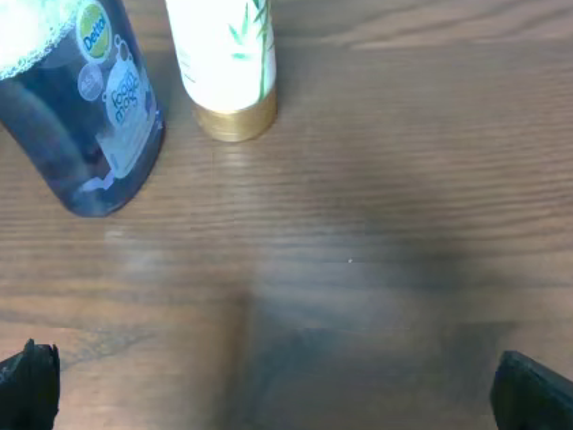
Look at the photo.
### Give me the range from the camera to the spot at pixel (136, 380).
18 centimeters

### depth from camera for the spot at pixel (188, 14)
18 centimeters

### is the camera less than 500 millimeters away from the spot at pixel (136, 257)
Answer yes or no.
yes

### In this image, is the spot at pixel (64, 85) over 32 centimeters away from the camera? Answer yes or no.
no

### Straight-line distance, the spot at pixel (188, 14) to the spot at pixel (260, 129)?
7 centimeters

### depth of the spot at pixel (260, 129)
24 centimeters

